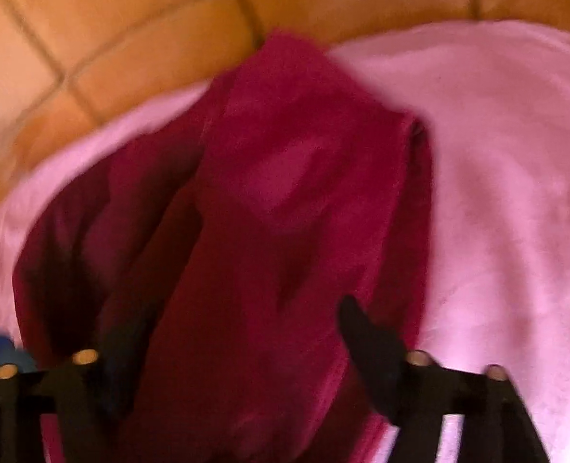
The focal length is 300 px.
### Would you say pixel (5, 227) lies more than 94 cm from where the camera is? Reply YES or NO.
NO.

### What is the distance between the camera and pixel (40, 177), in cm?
51.1 cm.

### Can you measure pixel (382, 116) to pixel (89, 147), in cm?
53.2 cm.

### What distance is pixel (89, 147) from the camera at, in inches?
18.8 in.

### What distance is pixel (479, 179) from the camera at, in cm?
20.4 cm.

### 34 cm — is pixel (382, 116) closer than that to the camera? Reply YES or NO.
YES.

